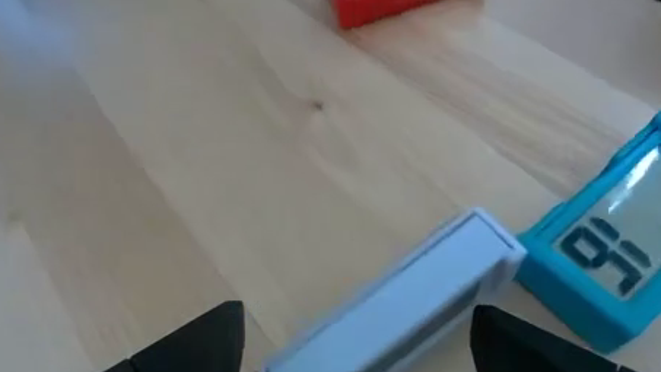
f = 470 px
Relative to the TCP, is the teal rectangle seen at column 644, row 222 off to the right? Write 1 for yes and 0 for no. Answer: 1
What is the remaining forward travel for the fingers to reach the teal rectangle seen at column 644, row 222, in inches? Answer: Roughly 0.7 in
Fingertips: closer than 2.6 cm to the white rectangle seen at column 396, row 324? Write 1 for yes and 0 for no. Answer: 1
